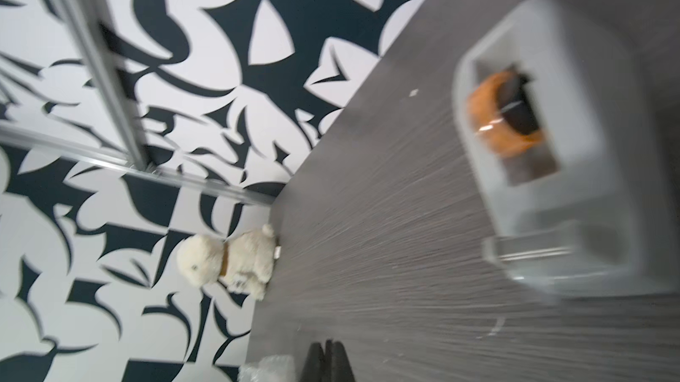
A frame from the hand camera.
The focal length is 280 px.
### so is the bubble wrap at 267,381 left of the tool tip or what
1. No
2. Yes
2. Yes

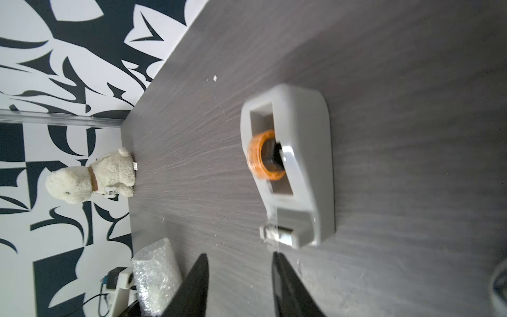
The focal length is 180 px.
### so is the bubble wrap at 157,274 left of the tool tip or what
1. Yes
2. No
1. Yes

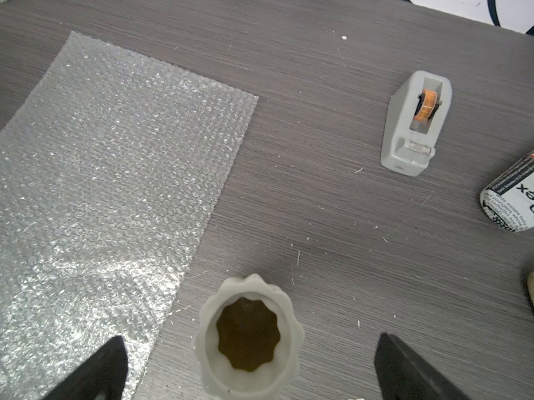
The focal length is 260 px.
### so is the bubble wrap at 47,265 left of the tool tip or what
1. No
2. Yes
2. Yes

